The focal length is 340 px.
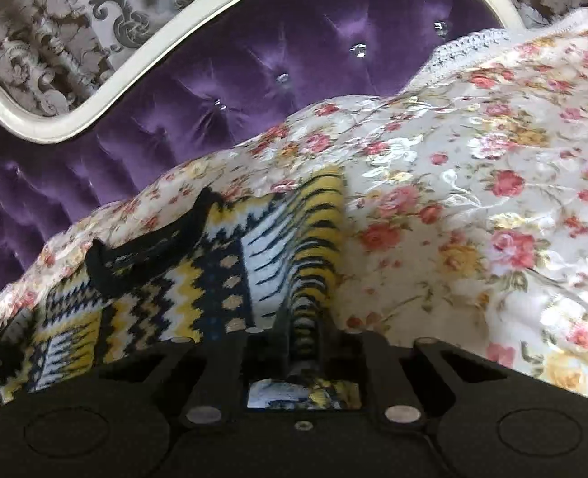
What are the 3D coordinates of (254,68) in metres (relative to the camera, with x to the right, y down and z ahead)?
(-0.046, -0.194, 0.351)

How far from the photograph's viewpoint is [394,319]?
14.8cm

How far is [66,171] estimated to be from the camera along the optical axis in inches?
18.93

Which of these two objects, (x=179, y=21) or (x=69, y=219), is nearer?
(x=179, y=21)

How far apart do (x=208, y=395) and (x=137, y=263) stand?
24.9 cm

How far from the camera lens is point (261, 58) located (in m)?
0.343

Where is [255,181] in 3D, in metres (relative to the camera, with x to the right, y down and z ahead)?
(-0.035, -0.052, 0.301)

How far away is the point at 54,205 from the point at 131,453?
2.077ft

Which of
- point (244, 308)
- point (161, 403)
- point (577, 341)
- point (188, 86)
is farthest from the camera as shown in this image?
point (188, 86)

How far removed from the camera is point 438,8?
285mm

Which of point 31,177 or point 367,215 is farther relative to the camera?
point 31,177

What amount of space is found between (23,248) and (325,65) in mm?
667

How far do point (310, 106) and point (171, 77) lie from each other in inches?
7.30

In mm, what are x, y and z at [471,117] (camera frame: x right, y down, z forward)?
(137, -95, 226)

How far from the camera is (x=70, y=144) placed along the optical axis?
1.521 feet

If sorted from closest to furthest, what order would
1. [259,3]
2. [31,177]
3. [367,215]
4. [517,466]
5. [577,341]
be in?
[517,466], [577,341], [367,215], [259,3], [31,177]

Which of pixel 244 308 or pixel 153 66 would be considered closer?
pixel 244 308

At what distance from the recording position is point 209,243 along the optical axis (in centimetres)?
24.0

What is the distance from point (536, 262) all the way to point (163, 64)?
0.441 m

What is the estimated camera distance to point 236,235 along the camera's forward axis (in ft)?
0.754

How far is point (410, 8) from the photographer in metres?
0.290

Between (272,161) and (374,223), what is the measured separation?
0.149m

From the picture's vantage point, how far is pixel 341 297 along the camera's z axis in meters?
0.171
